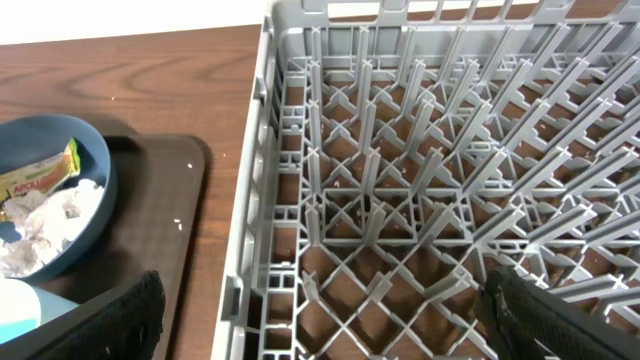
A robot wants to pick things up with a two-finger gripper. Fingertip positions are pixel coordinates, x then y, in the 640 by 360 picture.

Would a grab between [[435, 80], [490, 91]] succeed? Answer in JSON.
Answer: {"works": true}

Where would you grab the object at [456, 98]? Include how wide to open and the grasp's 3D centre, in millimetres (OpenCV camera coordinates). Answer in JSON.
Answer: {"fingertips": [[451, 80], [475, 88]], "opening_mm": 27, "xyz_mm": [159, -103, 351]}

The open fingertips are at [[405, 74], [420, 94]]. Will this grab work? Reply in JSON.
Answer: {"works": true}

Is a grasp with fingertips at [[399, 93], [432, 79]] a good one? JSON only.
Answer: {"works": true}

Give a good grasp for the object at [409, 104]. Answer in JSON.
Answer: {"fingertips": [[392, 79], [436, 90]]}

